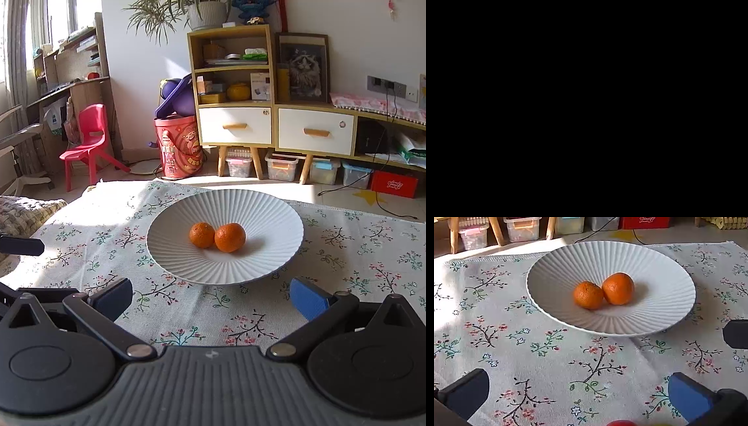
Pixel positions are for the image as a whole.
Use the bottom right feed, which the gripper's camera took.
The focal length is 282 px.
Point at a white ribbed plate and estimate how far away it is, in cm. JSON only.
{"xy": [647, 266], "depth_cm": 39.3}
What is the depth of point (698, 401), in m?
0.097
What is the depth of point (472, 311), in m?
0.345
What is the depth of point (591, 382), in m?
0.266
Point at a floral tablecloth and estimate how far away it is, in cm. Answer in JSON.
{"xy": [512, 352], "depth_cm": 29.2}
